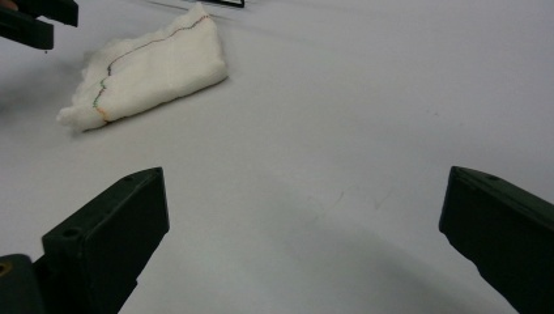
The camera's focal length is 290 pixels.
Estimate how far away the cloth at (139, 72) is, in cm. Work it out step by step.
Physical size ≈ 13.9 cm
Opposite edges: (74, 102), (218, 38)
Size in the image = √((218 − 74)² + (102 − 38)²) = 158 px
Depth = focal length × physical size / size in the image = 290 × 13.9 / 158 = 25.5 cm
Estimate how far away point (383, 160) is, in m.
0.159
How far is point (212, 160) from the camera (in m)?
0.186
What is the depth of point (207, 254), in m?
0.145
